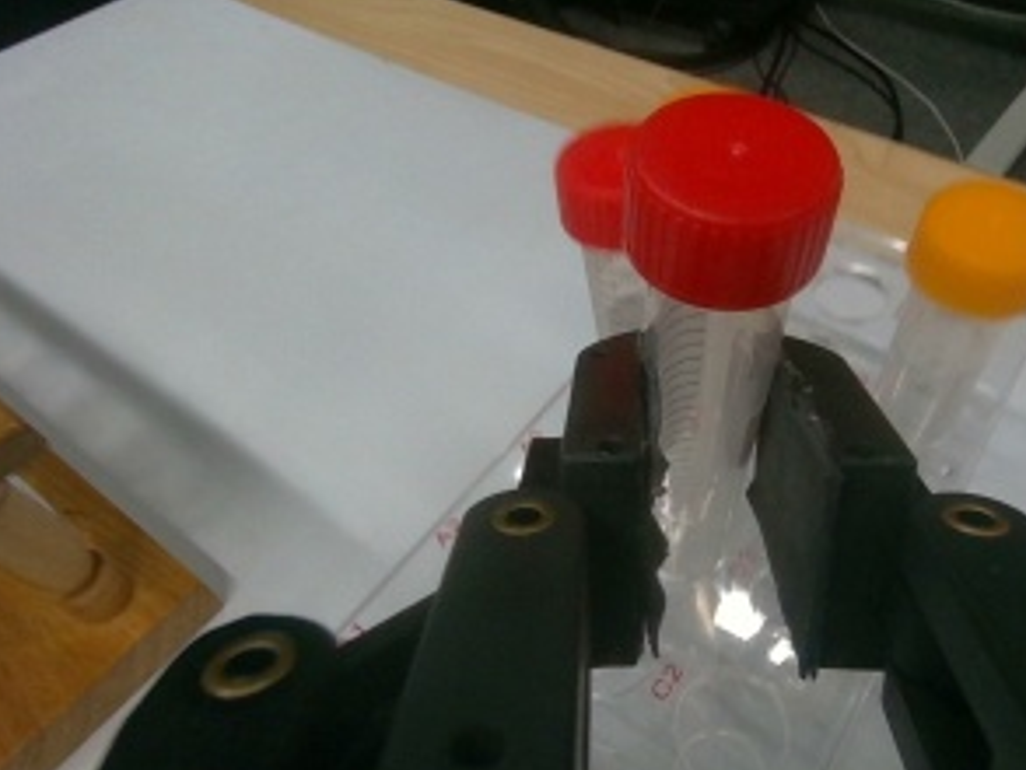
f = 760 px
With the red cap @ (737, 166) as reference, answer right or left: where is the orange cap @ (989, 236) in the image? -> Right
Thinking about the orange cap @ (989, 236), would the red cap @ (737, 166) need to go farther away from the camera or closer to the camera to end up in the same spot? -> Farther
